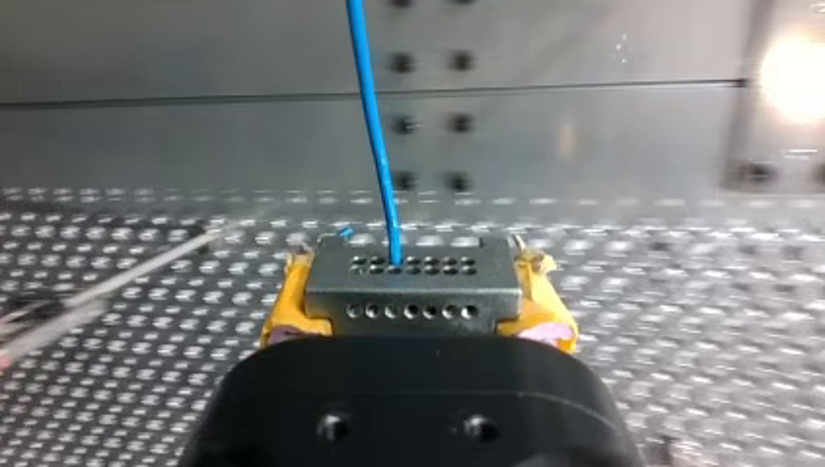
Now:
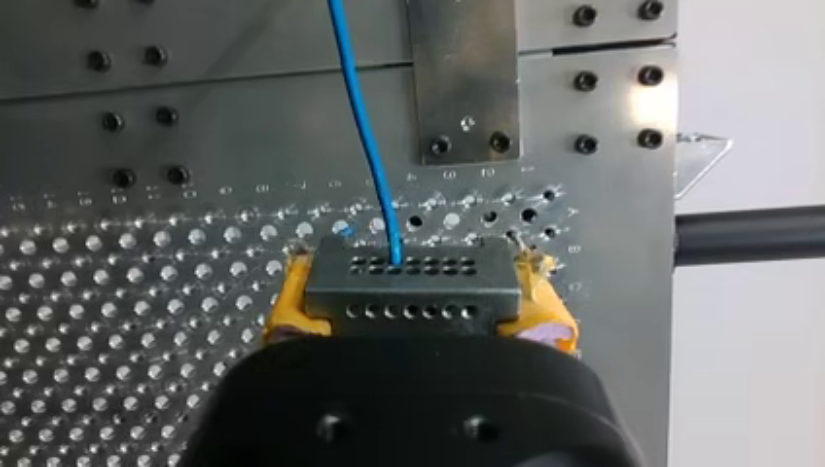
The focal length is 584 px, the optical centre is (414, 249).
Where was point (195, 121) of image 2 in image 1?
[483, 130]
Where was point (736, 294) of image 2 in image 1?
out of view
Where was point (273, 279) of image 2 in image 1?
hidden
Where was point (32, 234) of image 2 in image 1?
[303, 227]
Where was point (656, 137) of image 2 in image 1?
out of view
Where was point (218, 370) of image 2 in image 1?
hidden
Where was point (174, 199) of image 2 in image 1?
[448, 206]
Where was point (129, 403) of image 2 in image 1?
hidden
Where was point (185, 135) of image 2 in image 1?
[471, 143]
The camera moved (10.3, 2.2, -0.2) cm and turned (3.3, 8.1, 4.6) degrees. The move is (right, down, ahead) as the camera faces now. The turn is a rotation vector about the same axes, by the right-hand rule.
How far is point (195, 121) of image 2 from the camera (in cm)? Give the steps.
Match in image 1: (483, 130)
Lens distortion: small
With the camera's turn undone = (483, 130) rotated by (-3.3, -8.1, -4.6) degrees = (392, 163)
Disparity in x = 392 - 195 = 197 px
Pixels from centre = 392 - 414 = -22 px
Depth = (focal length * move right - pixels from centre * move ahead) / disparity = (584 * 10.3 - (-22) * (-0.2)) / 197 = (6015.2 - 4.4) / 197 = 6010.8 / 197 = 30.5 cm
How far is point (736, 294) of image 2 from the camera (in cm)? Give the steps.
Match in image 1: out of view, so can't triangulate
Estimated depth: about 35.2 cm
